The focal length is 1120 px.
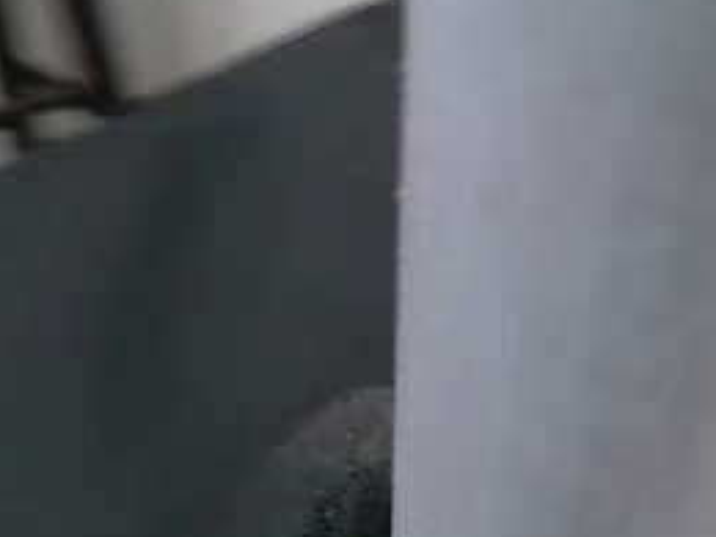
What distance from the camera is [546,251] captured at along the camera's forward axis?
0.165 ft

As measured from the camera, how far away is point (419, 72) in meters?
0.054

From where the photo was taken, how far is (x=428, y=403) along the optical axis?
5.6cm

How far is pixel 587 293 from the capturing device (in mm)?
50

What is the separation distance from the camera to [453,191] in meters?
0.053

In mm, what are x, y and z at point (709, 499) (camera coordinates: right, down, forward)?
(16, 11, 49)

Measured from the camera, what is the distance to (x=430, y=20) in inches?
2.10

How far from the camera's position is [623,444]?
0.050 meters

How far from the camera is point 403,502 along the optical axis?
60 mm

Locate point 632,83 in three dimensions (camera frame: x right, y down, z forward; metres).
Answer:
(0.012, -0.008, 0.047)

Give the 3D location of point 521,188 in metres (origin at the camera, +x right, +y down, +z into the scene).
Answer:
(0.008, -0.004, 0.051)

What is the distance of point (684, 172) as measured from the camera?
1.87 inches
